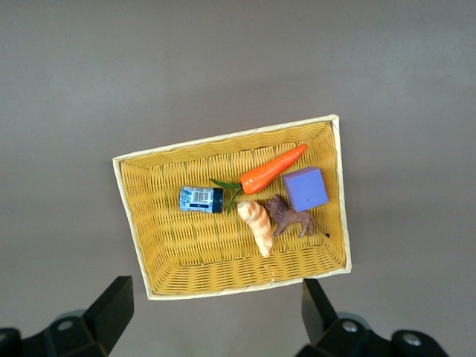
Width-wise, the yellow wicker basket comes in at 0.384 meters.
